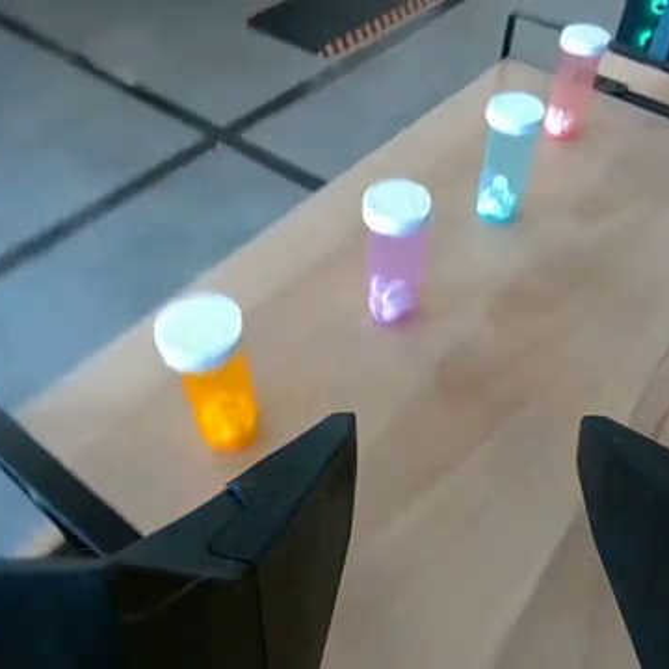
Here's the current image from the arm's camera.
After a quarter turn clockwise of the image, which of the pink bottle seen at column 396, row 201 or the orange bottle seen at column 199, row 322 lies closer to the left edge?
the orange bottle
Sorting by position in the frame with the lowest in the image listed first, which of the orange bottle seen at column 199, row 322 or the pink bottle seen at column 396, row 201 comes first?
the orange bottle
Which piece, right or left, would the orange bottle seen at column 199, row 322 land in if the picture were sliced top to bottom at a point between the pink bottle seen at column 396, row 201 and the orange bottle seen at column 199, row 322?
left
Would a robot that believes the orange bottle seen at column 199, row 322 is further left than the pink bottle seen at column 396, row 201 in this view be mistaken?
no
